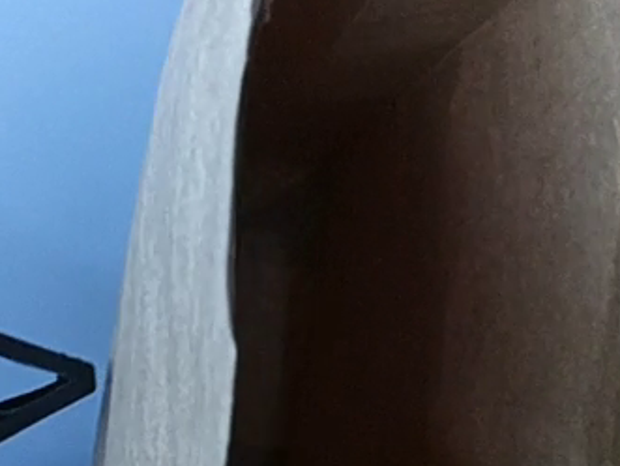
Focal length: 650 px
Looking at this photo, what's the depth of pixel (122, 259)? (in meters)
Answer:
0.671 m
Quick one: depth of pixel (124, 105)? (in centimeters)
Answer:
61.8 cm
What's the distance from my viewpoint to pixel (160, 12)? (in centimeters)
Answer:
60.4 cm
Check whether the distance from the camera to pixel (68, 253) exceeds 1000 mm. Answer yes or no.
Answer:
no
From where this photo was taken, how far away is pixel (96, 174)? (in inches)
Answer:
24.7 in
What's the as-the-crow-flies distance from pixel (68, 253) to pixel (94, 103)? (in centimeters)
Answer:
15.9 cm
